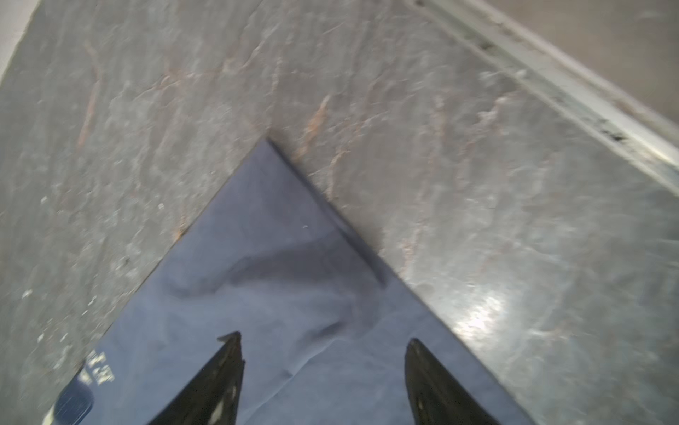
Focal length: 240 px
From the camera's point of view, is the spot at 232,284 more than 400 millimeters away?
No.
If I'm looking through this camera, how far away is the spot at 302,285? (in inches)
Roughly 7.7 inches.
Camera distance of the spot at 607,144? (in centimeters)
The camera is 14.5 centimeters from the spot at 607,144.
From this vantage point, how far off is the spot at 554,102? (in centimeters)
15.3 centimeters.
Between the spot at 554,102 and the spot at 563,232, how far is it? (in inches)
Estimated: 3.1 inches.
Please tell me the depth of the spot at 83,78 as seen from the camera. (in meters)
Roughly 0.265 meters from the viewpoint.
